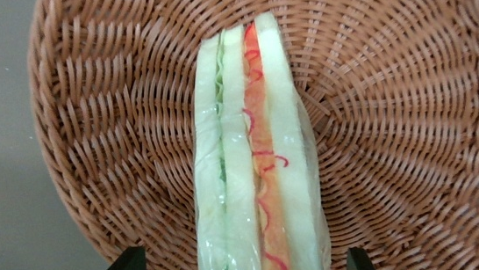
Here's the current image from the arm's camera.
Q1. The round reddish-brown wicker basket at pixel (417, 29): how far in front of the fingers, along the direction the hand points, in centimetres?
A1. That'd be 4.7cm.

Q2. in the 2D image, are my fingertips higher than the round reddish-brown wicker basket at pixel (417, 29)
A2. No.

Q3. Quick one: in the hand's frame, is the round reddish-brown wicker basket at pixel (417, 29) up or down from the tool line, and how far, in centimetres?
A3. Shift 11.1cm up.

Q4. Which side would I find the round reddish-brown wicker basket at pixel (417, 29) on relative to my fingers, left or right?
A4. Right, no doubt.

